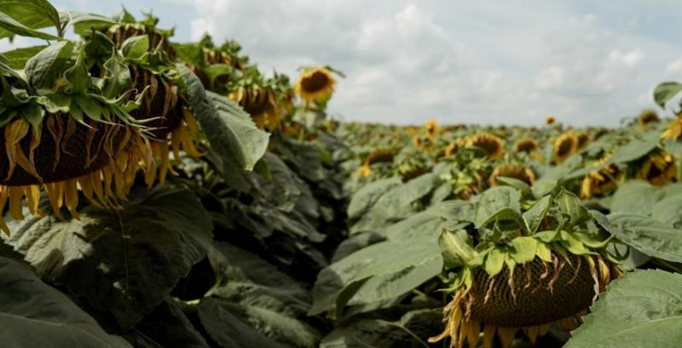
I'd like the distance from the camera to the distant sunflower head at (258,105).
10.9ft
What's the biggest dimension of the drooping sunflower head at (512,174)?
0.5ft
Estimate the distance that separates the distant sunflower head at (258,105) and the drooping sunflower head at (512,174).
3.3ft
